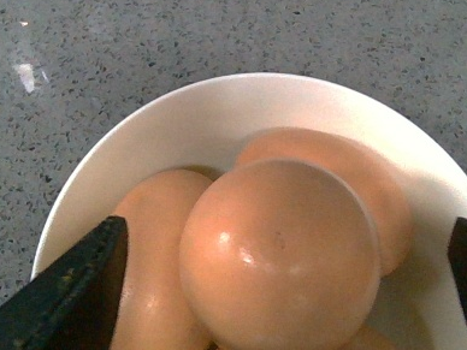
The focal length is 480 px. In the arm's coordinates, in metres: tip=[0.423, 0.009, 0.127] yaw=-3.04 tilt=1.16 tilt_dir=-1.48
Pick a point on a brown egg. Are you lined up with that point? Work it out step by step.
Brown egg: pixel (281, 264)
Spot straight below the gripper: (280, 232)
Error right in the image ≈ -0.001 m
Error up in the image ≈ -0.011 m
Image right, in the arm's axes = (cos(yaw), sin(yaw)) = (cos(-3.04), sin(-3.04)) = (-0.995, -0.101)
Image up, in the arm's axes = (-sin(yaw), cos(yaw)) = (0.101, -0.995)
Move = error right × image right + error up × image up = -0.001 × (-0.995, -0.101) + (-0.011) × (0.101, -0.995) = (0.000, 0.011) m
Target = tip + move = (0.423, 0.009) + (0.000, 0.011) = (0.423, 0.020) m
Distance to move = √(0.000² + 0.011²) = 0.011 m
Lined up (within 0.02 m)? 0.011 < 0.02, so yes
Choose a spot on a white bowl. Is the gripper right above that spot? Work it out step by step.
White bowl: pixel (200, 124)
Spot straight below the gripper: (280, 232)
Error right in the image ≈ -0.021 m
Error up in the image ≈ 0.045 m
Image right, in the arm's axes = (cos(yaw), sin(yaw)) = (cos(-3.04), sin(-3.04)) = (-0.995, -0.101)
Image up, in the arm's axes = (-sin(yaw), cos(yaw)) = (0.101, -0.995)
Move = error right × image right + error up × image up = -0.021 × (-0.995, -0.101) + 0.045 × (0.101, -0.995) = (0.025, -0.043) m
Target = tip + move = (0.423, 0.009) + (0.025, -0.043) = (0.448, -0.034) m
Distance to move = √(0.025² + (-0.043)²) = 0.050 m
Lined up (within 0.02 m)? 0.050 ≥ 0.02, so no
